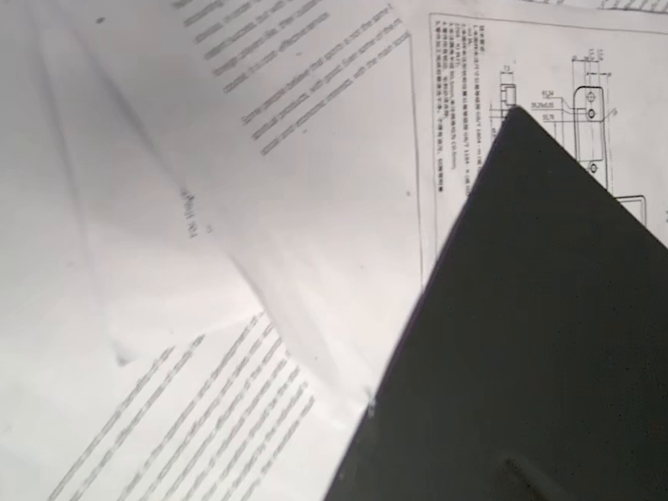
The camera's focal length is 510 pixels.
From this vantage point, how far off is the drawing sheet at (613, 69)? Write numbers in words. eleven inches
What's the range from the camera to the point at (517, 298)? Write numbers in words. ten inches
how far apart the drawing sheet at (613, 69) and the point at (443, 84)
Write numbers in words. four inches
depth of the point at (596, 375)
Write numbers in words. eleven inches
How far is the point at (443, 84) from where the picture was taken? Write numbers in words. nine inches
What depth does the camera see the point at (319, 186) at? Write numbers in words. eight inches
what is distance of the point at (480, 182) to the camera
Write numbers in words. nine inches
